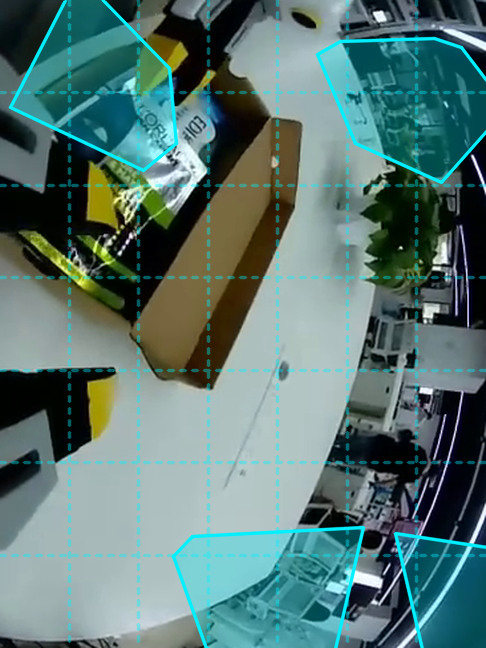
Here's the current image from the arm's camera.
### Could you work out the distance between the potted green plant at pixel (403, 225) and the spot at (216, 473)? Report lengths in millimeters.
654 millimeters

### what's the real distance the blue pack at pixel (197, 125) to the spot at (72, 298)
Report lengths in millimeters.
224 millimeters

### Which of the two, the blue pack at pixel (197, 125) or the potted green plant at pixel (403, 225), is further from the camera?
The potted green plant

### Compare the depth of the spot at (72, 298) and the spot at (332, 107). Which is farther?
The spot at (332, 107)

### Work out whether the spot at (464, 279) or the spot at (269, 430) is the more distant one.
The spot at (464, 279)

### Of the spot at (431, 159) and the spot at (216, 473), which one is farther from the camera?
The spot at (431, 159)

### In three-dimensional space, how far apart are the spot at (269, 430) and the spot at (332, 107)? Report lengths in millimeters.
957 millimeters

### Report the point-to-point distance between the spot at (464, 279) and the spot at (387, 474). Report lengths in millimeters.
4969 millimeters

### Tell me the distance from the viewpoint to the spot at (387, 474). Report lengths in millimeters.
2129 millimeters

